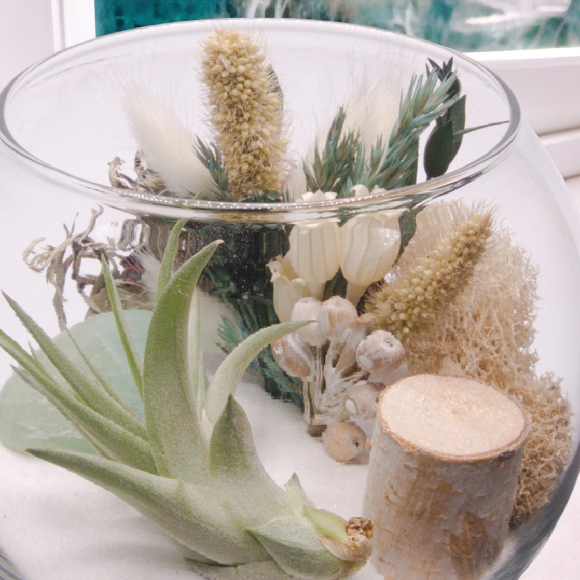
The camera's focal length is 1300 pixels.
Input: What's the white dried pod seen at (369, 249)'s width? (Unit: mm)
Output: 12
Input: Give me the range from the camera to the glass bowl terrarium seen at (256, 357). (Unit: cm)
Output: 27.9
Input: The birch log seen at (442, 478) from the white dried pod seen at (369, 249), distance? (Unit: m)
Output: 0.052
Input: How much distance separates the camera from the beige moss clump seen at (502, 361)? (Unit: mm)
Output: 294
